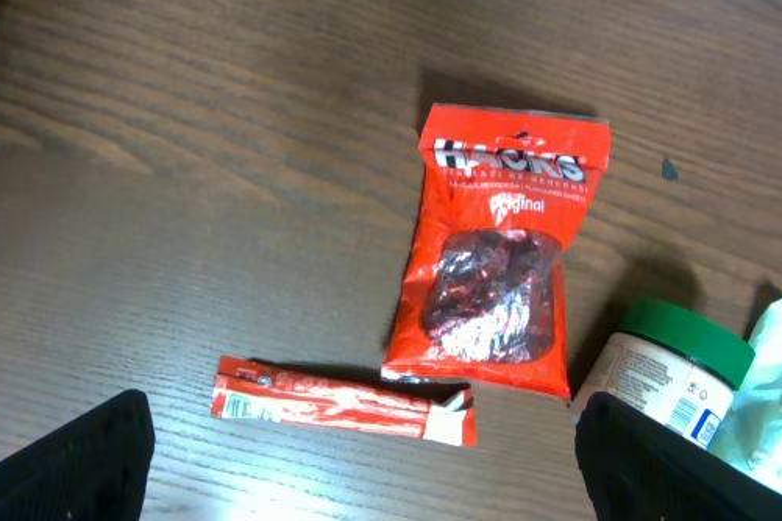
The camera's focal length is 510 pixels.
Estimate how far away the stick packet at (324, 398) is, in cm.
29.5
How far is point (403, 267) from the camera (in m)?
0.30
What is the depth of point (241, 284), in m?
0.29
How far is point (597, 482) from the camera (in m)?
0.09
